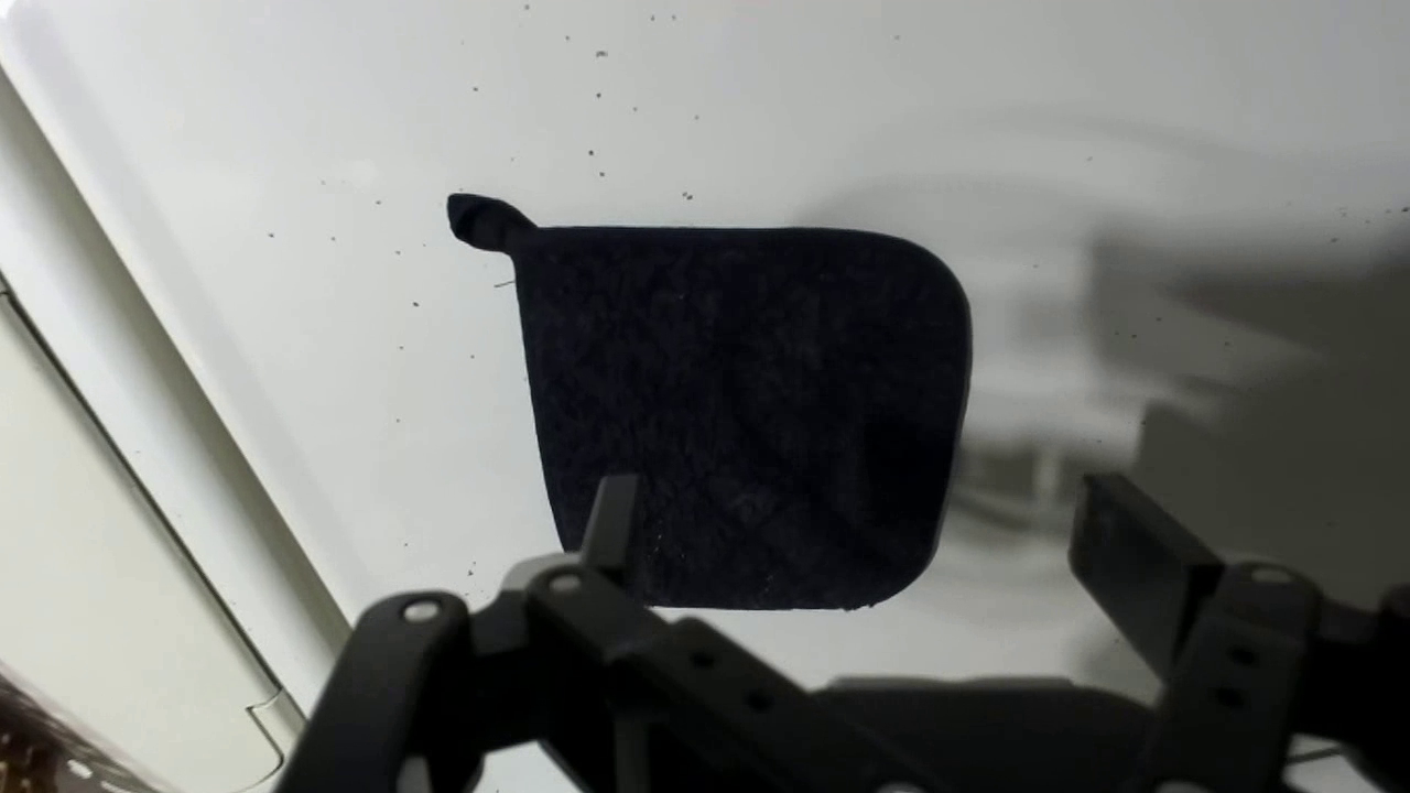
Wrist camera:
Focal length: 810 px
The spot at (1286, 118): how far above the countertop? 0.0 cm
